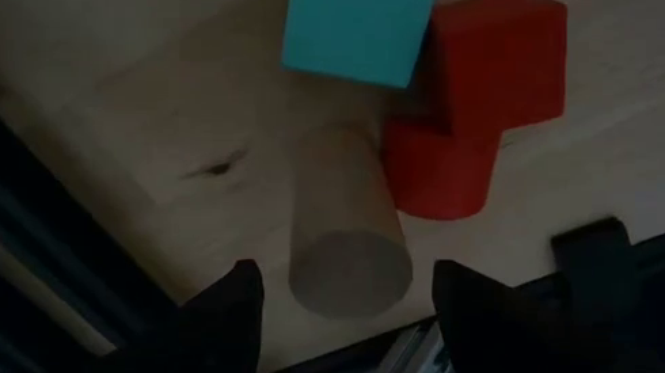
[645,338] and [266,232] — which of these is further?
[645,338]

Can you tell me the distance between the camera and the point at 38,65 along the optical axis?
0.440ft

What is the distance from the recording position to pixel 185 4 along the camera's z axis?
0.126 metres

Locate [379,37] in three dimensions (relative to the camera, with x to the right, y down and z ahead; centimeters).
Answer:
(1.2, -3.8, 11.3)

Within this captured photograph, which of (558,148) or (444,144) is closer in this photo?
(444,144)

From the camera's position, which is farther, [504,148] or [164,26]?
[504,148]

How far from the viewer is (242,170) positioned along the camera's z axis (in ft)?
0.509

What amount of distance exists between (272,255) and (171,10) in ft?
0.314

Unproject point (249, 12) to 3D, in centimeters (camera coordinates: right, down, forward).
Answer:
(-2.4, -5.0, 12.8)

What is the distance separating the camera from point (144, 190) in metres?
0.159

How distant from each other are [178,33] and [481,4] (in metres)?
0.086

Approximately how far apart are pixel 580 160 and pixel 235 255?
132mm

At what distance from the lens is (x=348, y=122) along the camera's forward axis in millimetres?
146

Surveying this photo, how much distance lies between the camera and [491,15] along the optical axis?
0.360 feet

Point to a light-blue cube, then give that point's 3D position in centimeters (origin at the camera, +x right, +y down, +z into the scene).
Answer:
[358,19], at (0.6, -4.2, 11.1)

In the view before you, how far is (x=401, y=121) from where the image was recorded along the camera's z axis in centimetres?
13.6

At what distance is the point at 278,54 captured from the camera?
134mm

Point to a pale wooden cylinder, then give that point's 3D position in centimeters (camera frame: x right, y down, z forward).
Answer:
(348, 246), at (0.3, 1.3, 9.8)

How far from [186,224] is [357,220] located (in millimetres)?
92
